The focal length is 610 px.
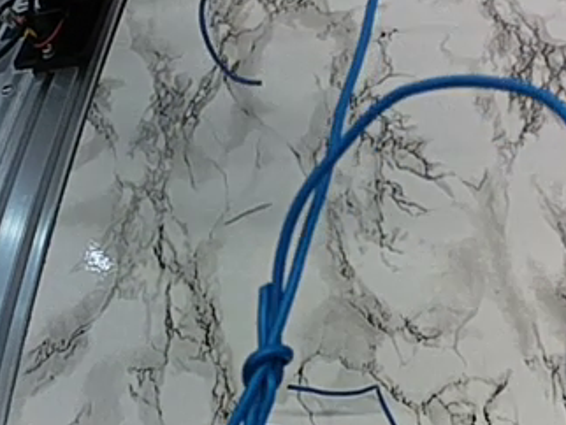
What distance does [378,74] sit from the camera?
408mm

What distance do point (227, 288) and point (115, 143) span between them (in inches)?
5.64

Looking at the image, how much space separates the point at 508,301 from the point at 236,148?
188mm

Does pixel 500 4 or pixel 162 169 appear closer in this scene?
pixel 162 169

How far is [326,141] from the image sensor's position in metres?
0.374

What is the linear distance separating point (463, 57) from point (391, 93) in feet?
0.226

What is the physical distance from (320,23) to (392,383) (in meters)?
0.286

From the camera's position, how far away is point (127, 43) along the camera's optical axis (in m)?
0.465

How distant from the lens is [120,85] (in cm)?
43.3

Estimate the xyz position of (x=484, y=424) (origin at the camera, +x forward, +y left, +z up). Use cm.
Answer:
(25.8, -9.4, -9.6)

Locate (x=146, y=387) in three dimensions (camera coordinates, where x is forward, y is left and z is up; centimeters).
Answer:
(28.6, 6.7, -8.6)

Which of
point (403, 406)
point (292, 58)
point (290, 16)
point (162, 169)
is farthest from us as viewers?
point (290, 16)

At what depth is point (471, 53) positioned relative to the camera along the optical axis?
1.353 feet

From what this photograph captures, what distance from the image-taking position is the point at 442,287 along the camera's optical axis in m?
0.304

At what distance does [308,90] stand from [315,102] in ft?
0.044

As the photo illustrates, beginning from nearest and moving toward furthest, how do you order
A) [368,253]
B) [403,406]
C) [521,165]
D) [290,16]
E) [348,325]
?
[403,406], [348,325], [368,253], [521,165], [290,16]

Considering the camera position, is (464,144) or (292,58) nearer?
(464,144)

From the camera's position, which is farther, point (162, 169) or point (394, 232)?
point (162, 169)

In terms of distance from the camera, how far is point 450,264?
311mm

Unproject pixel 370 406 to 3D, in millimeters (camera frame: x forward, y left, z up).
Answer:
(270, -41, -89)

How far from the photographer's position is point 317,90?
15.87 inches

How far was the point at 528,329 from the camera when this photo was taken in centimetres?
28.4

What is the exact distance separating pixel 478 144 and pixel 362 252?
0.107 meters
